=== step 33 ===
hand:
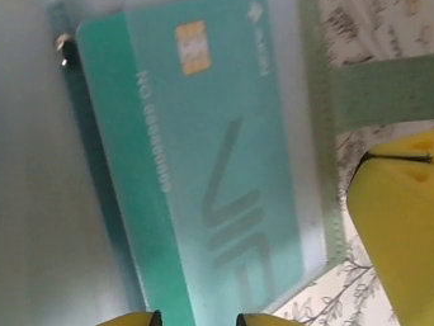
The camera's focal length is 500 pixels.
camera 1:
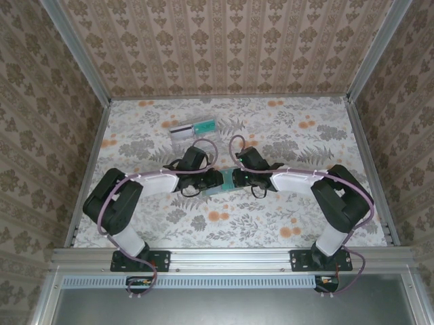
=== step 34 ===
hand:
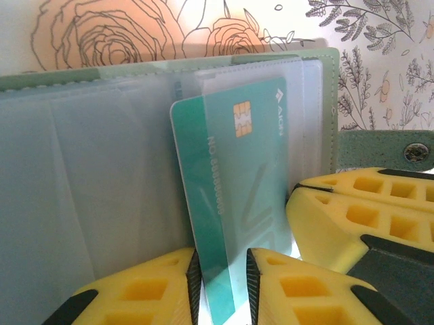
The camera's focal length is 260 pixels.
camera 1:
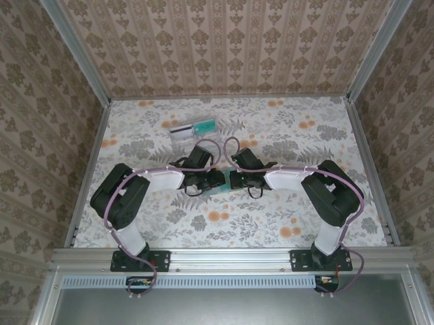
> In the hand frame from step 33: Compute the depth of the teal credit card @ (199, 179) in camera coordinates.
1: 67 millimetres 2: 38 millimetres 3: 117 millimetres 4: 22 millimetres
3
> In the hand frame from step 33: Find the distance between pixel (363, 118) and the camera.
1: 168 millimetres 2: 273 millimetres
1
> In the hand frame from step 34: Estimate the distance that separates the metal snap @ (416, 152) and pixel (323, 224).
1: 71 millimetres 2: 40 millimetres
1
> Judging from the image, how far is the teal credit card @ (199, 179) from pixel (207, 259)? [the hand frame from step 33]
21 millimetres
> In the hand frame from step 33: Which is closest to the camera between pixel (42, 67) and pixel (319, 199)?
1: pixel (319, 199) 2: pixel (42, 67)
2
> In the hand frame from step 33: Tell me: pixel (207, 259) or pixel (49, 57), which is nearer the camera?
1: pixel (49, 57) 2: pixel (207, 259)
1
